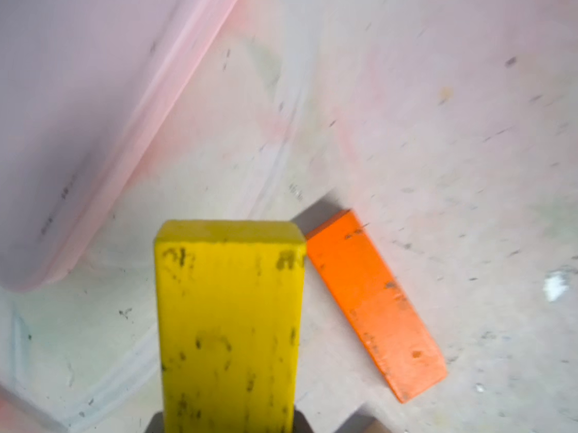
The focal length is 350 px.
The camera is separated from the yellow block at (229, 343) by 71 millimetres.
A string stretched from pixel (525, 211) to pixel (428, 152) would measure 53 millimetres.
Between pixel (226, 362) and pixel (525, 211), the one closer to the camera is pixel (226, 362).
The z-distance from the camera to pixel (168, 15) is 135 millimetres.
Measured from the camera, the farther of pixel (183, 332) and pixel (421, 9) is pixel (421, 9).
